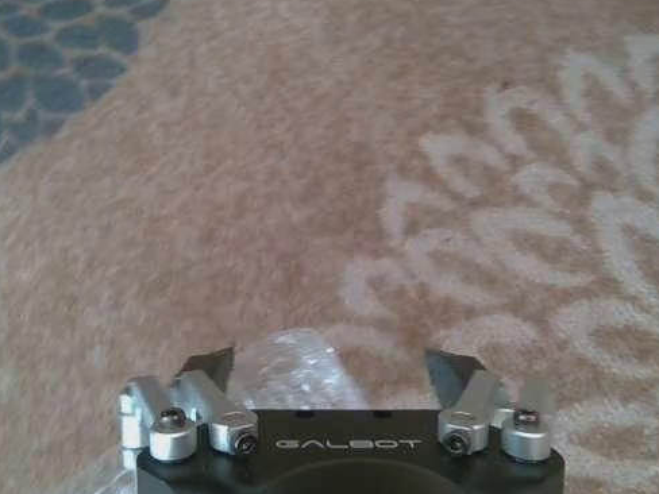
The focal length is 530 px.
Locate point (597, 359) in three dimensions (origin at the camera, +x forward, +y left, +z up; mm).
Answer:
(245, -122, -51)

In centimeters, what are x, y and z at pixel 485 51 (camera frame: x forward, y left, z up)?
(32.8, -9.6, 12.1)

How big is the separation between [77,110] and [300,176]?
0.614 feet

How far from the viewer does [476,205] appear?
0.953ft

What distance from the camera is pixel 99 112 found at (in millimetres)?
373

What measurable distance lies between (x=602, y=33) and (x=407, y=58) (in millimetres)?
113

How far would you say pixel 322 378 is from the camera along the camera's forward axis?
265 millimetres

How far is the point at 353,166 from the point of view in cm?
31.6

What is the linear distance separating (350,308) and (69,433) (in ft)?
0.554

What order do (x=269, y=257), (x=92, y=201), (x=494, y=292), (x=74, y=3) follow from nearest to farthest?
(x=494, y=292) → (x=269, y=257) → (x=92, y=201) → (x=74, y=3)

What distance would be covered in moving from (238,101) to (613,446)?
0.286m

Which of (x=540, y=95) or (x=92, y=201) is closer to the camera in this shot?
(x=540, y=95)

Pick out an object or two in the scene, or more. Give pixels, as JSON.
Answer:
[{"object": "crinkled clear bottle", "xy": [285, 367]}]

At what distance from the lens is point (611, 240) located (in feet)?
0.869

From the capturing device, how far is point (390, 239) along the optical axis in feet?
0.960

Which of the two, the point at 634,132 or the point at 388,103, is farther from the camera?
the point at 388,103

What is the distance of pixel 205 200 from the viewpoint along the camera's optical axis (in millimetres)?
327

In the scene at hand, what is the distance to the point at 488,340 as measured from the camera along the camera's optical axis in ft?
0.857
